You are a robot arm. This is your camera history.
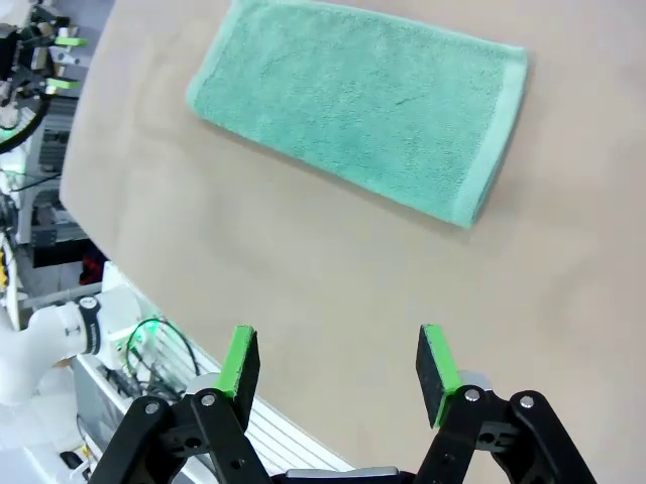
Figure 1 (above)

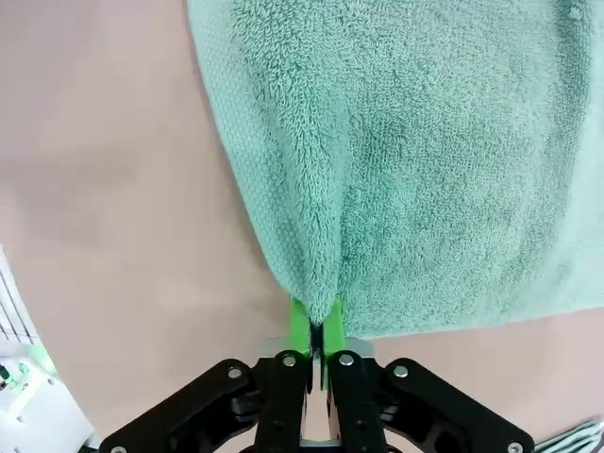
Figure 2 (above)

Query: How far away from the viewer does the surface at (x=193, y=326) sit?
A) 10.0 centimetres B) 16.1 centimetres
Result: B) 16.1 centimetres
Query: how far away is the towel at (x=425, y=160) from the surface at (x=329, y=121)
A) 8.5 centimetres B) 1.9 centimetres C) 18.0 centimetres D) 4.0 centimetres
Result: D) 4.0 centimetres
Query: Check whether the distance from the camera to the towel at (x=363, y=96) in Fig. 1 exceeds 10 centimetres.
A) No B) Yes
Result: B) Yes
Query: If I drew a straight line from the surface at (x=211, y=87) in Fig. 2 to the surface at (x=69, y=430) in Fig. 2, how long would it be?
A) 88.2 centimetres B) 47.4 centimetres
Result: B) 47.4 centimetres
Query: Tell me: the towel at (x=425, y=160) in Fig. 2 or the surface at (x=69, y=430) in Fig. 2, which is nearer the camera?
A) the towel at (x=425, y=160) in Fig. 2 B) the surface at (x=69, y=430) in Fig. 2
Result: A) the towel at (x=425, y=160) in Fig. 2
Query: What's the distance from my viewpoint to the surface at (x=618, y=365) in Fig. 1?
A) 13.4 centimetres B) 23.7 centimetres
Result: B) 23.7 centimetres
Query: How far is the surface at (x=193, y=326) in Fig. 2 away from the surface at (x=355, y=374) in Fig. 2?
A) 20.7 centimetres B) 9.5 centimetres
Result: B) 9.5 centimetres
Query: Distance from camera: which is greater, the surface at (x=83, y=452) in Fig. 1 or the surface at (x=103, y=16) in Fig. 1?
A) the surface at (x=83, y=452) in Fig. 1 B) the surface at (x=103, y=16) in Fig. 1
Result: B) the surface at (x=103, y=16) in Fig. 1
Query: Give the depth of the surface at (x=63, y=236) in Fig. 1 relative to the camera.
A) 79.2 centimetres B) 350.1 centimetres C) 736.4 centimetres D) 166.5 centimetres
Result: D) 166.5 centimetres
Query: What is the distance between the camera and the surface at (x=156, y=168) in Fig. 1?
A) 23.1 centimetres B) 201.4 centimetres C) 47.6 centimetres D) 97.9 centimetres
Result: C) 47.6 centimetres
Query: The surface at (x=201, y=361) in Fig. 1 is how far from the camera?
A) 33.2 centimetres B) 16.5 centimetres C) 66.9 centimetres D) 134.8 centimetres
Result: C) 66.9 centimetres
